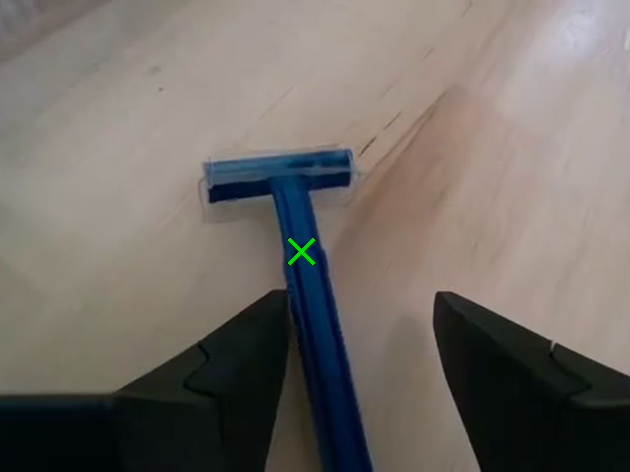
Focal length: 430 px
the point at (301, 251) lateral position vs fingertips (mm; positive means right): -16
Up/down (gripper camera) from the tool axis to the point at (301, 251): up
